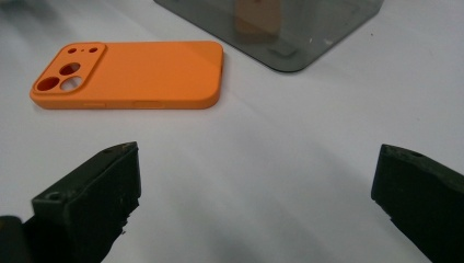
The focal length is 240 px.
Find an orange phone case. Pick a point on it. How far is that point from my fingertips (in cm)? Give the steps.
Where the fingertips would meet: at (250, 145), depth ~ 11.2 cm
Orange phone case: at (140, 75), depth ~ 19.3 cm
Ahead = object depth - fingertip depth = 19.3 - 11.2 = 8.1 cm
Right of the fingertips ~ -8.3 cm
Down from the fingertips ~ -5.2 cm
Total distance = sqrt(ahead**2 + right**2 + down**2) = sqrt(8.1**2 + (-8.3)**2 + (-5.2)**2) = 12.7 cm
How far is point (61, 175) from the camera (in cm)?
15.5
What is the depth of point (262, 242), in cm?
12.4
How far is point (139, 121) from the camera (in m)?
0.179
